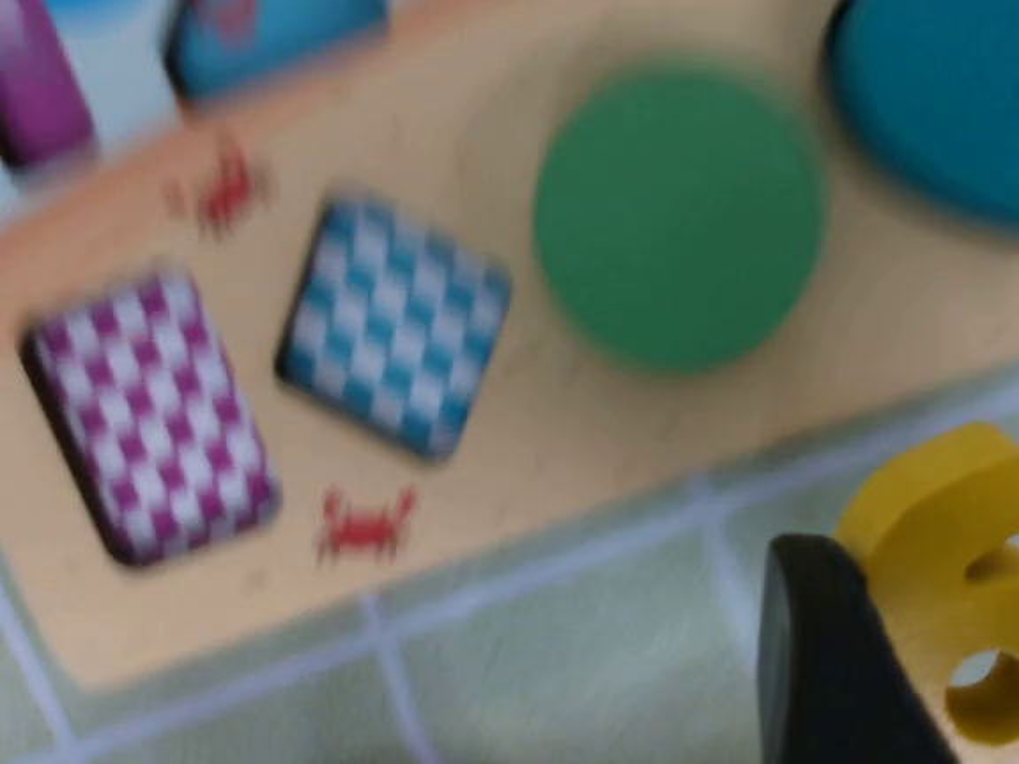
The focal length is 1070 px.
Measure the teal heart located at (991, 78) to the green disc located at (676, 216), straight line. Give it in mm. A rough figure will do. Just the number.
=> 37
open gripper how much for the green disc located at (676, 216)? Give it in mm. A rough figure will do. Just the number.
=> 33
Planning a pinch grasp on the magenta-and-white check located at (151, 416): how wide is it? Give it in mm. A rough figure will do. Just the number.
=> 24
